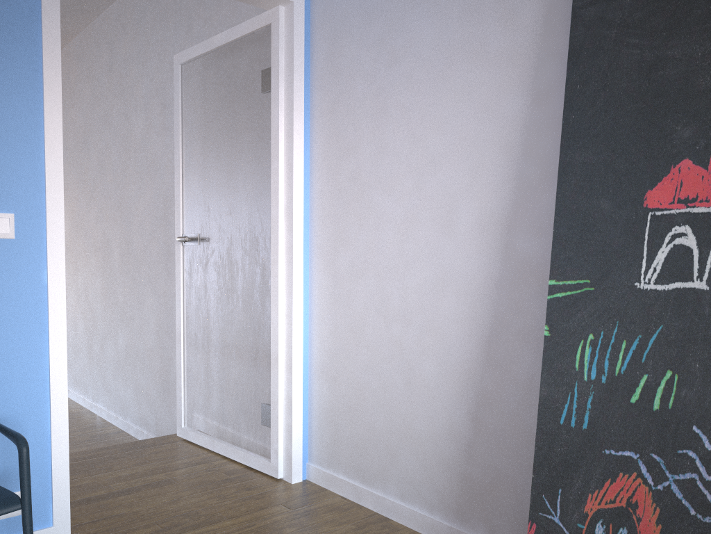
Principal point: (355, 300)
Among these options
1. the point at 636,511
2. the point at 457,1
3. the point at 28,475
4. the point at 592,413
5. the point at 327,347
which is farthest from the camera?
the point at 327,347

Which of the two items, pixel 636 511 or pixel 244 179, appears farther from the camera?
pixel 244 179

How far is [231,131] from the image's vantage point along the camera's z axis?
116 inches

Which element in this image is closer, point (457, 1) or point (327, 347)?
point (457, 1)

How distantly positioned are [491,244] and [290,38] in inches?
52.8

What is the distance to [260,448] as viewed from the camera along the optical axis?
113 inches

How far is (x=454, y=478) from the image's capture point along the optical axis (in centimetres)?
212

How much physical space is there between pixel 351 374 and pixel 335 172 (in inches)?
33.0

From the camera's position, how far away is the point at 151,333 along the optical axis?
4.11m

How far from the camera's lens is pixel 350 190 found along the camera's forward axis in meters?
2.49

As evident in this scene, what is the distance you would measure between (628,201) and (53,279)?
69.3 inches

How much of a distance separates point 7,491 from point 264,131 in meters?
1.75

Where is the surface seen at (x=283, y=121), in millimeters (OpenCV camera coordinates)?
(-312, -779, 2672)

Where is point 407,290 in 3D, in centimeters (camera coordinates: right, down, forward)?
(19, -4, 226)

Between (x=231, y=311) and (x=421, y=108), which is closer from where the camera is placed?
(x=421, y=108)

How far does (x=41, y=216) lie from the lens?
2.02 m

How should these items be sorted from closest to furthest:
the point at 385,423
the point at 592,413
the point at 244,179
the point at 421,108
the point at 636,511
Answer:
the point at 636,511 < the point at 592,413 < the point at 421,108 < the point at 385,423 < the point at 244,179

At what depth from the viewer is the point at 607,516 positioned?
1497mm

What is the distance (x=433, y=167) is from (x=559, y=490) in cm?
113

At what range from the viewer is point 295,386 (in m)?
2.70

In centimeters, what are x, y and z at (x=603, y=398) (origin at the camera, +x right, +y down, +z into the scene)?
(61, 24, 152)

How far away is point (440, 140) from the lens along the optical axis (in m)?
2.12

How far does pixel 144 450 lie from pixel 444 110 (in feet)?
7.41
